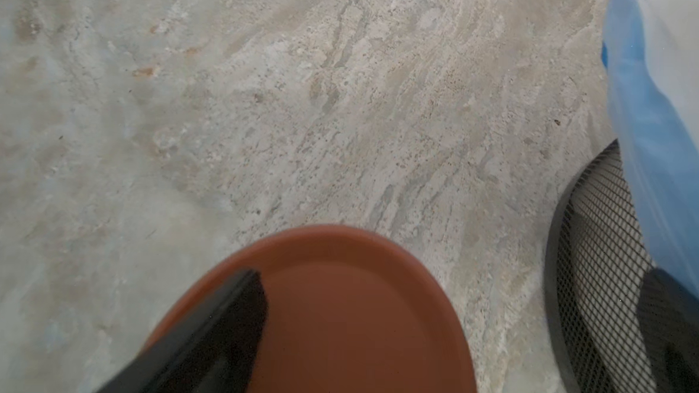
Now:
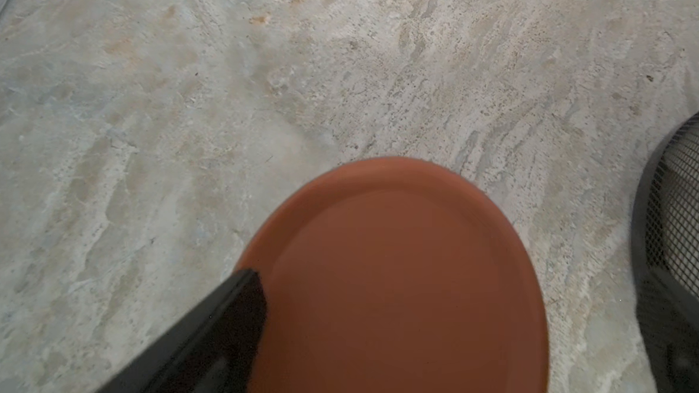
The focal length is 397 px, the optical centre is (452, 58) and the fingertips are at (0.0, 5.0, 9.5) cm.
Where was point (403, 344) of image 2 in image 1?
out of view
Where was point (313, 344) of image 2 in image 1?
out of view
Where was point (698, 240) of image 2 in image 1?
[604, 279]
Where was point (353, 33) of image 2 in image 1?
[258, 85]
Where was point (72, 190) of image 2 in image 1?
out of view
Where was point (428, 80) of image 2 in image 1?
[341, 133]
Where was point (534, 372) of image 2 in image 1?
out of view
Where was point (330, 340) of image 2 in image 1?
out of view
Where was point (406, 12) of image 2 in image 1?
[318, 61]
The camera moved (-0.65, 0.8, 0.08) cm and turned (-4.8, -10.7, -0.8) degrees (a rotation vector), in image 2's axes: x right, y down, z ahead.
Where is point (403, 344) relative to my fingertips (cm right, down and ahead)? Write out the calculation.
Same point in image 1: out of view, so can't triangulate
Estimated depth ~ 8.2 cm
Right of the camera ~ -1.0 cm
Down from the camera ~ 5.5 cm
From the fingertips = (right, down, depth) - fingertips = (-1.0, 5.5, 8.2) - (0.0, 5.0, 9.5) = (-1.0, 0.5, -1.3) cm
Is that point where the fingertips would close? yes
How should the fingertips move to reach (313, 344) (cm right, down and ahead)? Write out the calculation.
Same point in image 1: out of view, so can't triangulate
Estimated depth ~ 8.4 cm
Right of the camera ~ -2.9 cm
Down from the camera ~ 5.6 cm
From the fingertips = (right, down, depth) - fingertips = (-2.9, 5.6, 8.4) - (0.0, 5.0, 9.5) = (-2.9, 0.6, -1.1) cm
Is that point where the fingertips would close? maybe
